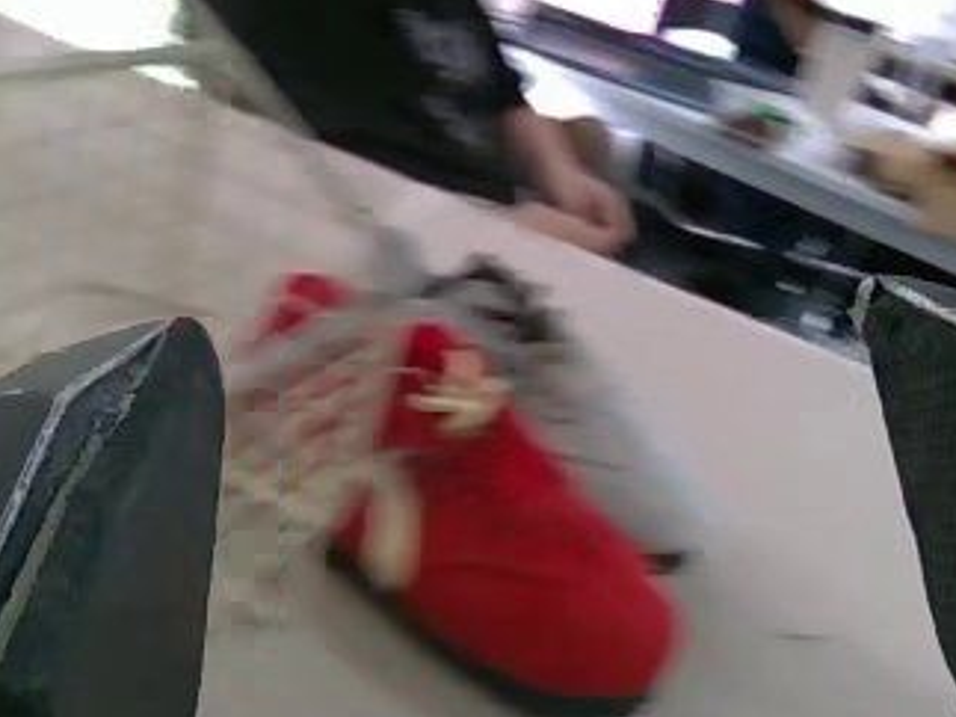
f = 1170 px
1. Is the width of the red shoe located at (469,537) above 10 centimeters? Write 1 for yes and 0 for no.
0
2. The red shoe located at (469,537) length?
Around 10.2 centimeters, longest side.
3. Find the distance between the red shoe located at (469,537) and the camera.
32.6 centimeters.
